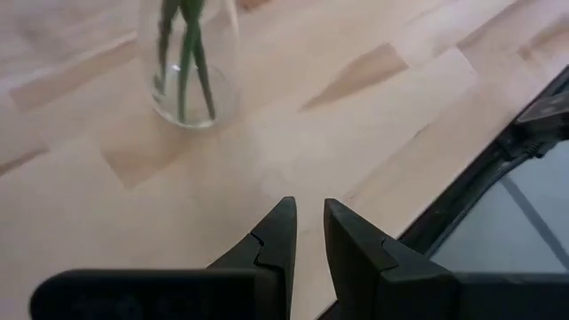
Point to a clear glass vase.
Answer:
(188,66)

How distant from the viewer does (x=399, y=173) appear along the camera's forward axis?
0.755 ft

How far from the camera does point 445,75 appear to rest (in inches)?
10.65

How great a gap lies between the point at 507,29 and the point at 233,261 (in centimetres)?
39.3

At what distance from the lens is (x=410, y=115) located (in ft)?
0.812

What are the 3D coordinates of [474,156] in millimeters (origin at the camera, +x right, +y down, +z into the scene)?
(169, -5, 257)

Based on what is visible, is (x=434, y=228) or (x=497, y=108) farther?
(x=497, y=108)

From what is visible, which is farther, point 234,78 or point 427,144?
point 427,144

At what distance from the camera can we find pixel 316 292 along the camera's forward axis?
7.49 inches

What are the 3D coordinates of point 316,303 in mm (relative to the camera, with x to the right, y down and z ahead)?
(20, 93, 188)

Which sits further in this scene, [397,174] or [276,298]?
[397,174]

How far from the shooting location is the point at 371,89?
0.242 metres

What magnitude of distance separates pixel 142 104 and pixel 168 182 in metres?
0.055

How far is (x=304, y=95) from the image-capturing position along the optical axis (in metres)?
0.223

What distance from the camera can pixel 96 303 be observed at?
34mm

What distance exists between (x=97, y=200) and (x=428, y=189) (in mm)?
238

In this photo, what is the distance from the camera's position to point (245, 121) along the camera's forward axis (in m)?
0.205
